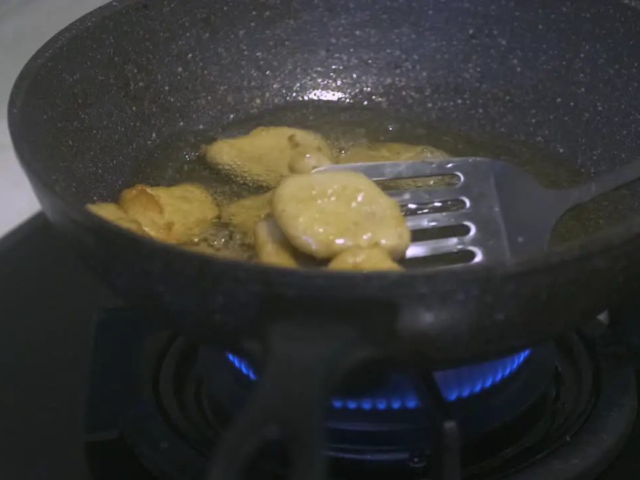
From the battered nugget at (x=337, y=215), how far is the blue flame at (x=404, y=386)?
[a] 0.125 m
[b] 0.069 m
[b] 0.069 m
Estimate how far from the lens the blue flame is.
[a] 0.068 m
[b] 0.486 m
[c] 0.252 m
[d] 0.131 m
[b] 0.486 m
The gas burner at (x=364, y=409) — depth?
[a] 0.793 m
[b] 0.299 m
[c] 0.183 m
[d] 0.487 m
[d] 0.487 m
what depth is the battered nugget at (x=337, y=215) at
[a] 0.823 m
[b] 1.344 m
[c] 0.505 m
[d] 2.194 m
[c] 0.505 m
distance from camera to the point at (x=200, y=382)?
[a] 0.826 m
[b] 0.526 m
[b] 0.526 m
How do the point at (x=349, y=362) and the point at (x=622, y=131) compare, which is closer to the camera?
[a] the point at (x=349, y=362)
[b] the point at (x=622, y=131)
[a] the point at (x=349, y=362)
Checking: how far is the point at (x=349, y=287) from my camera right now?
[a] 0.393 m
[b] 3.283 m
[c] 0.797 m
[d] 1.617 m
[a] 0.393 m
